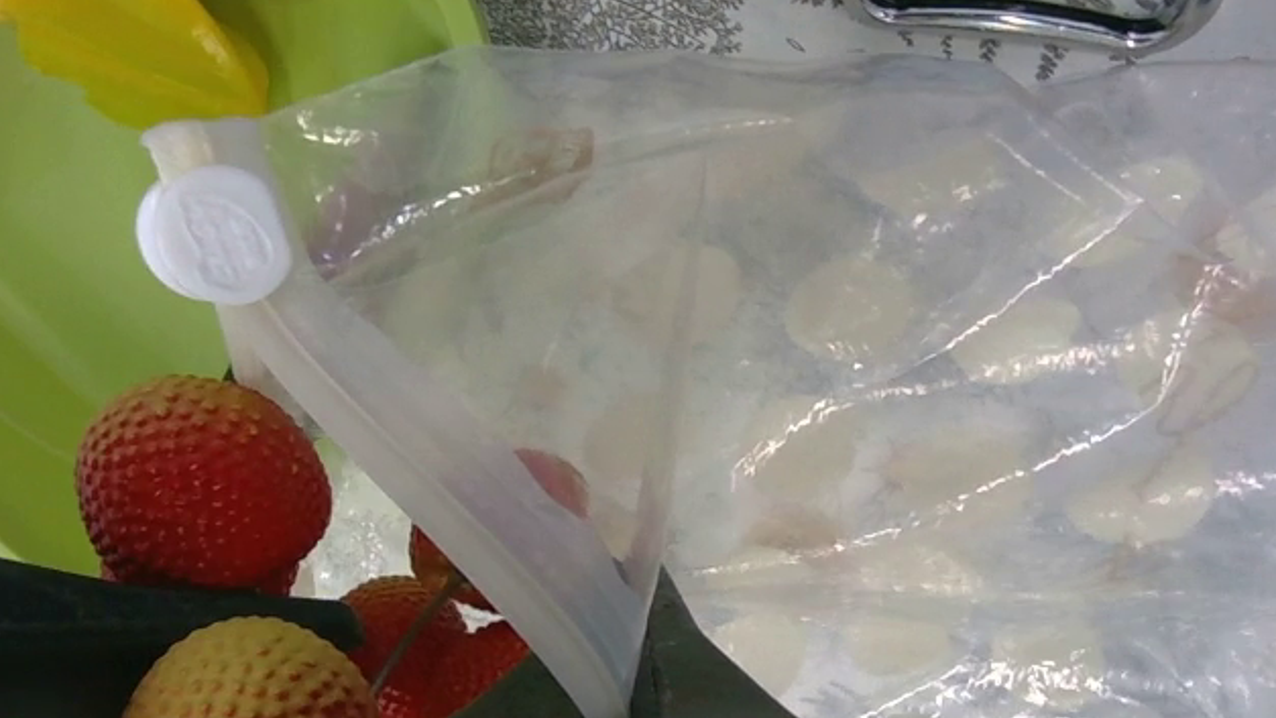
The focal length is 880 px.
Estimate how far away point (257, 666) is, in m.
0.120
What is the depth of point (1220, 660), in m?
0.296
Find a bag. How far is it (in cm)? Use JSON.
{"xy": [990, 359], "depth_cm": 29.2}
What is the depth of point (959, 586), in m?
0.317
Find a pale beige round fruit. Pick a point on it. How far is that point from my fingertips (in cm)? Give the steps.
Where the fingertips would meet: at (630, 578), depth ~ 14.9 cm
Pale beige round fruit: at (857, 302), depth ~ 30.1 cm
Ahead = object depth - fingertip depth = 30.1 - 14.9 = 15.2 cm
Right of the fingertips ~ 7.7 cm
Down from the fingertips ~ -7.6 cm
Total distance = sqrt(ahead**2 + right**2 + down**2) = sqrt(15.2**2 + 7.7**2 + (-7.6)**2) = 18.7 cm
